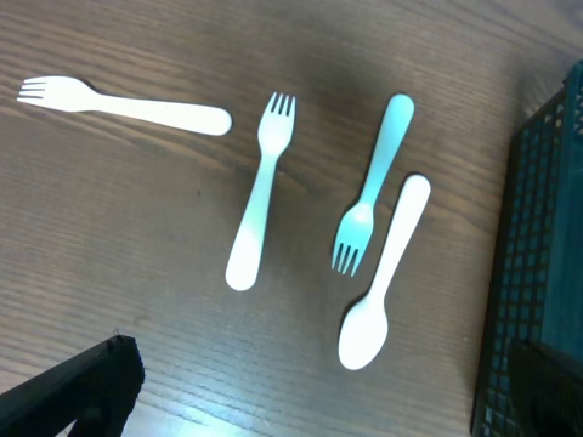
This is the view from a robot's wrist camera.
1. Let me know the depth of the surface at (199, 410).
27.8 cm.
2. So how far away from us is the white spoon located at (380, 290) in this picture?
29.9 cm.
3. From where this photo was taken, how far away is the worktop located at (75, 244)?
29.5 cm.
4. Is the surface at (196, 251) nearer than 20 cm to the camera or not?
Nope.
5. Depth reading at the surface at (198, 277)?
29.5 cm.
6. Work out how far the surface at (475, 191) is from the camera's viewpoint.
32.1 cm.
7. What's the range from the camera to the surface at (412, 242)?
31.0 cm.
